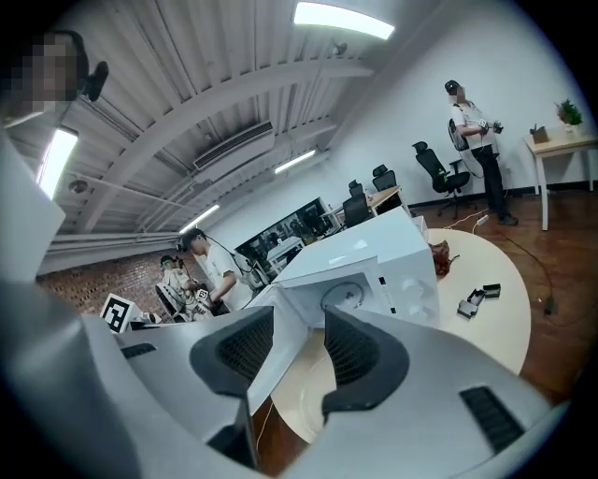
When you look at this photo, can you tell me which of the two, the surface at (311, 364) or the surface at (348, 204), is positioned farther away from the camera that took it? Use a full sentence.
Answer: As for the surface at (311, 364) and the surface at (348, 204), the farther away is the surface at (348, 204).
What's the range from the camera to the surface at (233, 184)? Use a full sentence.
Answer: From the lens, the surface at (233, 184) is about 359 cm away.
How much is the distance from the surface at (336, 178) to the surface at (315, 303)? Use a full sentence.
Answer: The actual distance between the surface at (336, 178) and the surface at (315, 303) is close to 464 cm.
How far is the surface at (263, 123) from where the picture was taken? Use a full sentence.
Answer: The range from the camera to the surface at (263, 123) is 190 cm.
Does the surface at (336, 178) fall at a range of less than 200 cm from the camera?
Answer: Nope.
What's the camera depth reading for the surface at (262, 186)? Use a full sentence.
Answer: The picture puts the surface at (262, 186) at a depth of 398 cm.
